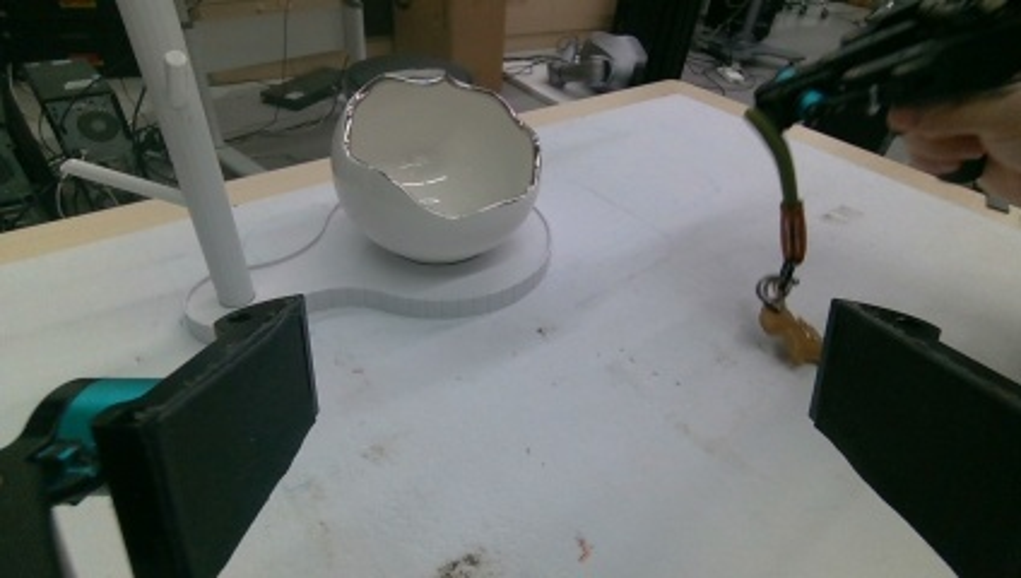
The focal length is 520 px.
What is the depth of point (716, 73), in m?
3.130
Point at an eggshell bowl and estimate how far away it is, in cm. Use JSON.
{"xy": [434, 157], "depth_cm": 38.8}
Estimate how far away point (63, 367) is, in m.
0.283
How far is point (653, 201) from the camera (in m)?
0.489
